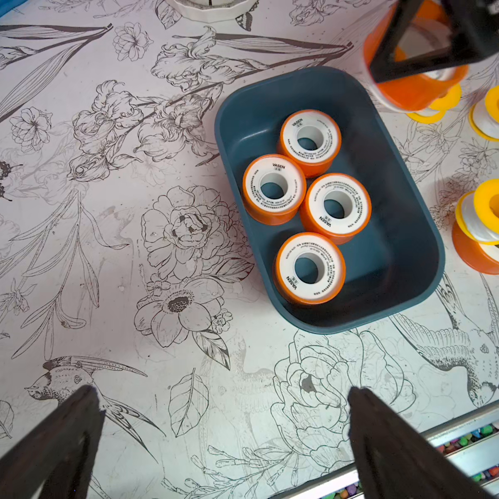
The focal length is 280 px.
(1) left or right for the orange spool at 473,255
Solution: right
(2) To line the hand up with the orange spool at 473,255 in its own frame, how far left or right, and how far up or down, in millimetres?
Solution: right: 265 millimetres / down: 57 millimetres
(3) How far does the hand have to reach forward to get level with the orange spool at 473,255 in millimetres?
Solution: 199 millimetres
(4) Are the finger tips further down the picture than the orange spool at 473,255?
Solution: yes
